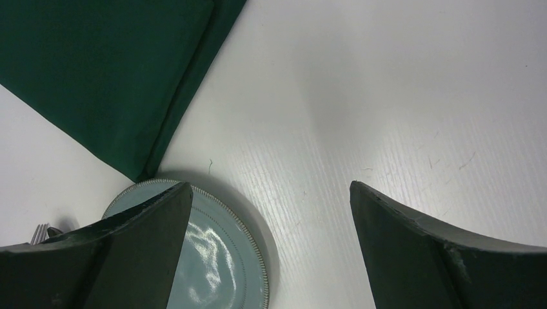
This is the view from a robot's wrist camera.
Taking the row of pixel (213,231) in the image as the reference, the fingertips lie above it.
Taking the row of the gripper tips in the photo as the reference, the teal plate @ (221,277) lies below it.
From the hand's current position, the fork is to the left.
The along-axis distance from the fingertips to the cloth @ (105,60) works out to 18.4 centimetres.
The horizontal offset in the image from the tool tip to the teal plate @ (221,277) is 5.4 centimetres left.
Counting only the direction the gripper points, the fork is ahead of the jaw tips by 7.6 centimetres.
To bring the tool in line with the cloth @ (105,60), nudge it left.
